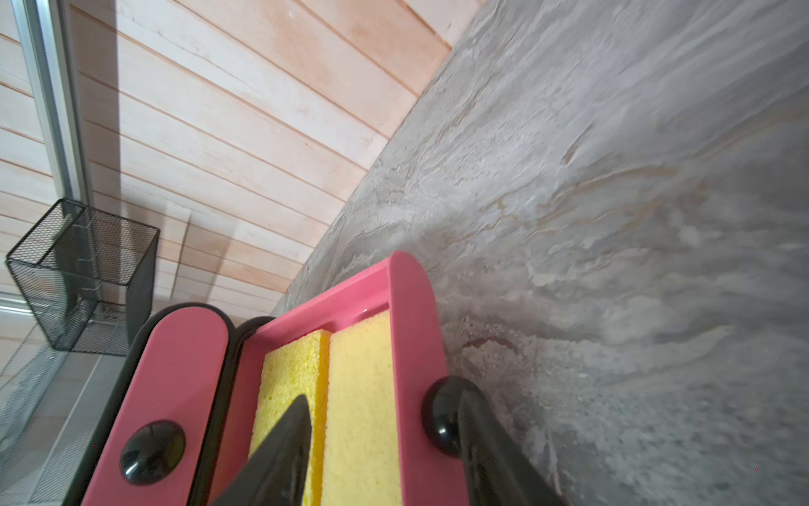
Input: Going from the bottom of the image toward the top, which do you get to later: the yellow sponge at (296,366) or the black knob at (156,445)?
Output: the yellow sponge
Input: Quick one, camera's view: which side of the black knob is closer to the gripper, left or right?
Output: right
Input: To push the yellow sponge toward the black knob, should I put my hand on the right or left side of the yellow sponge, as seen from the camera?
Output: right
Input: Relative to the yellow sponge, is a rightward gripper move in the camera view a move toward or away from it?
Output: away from
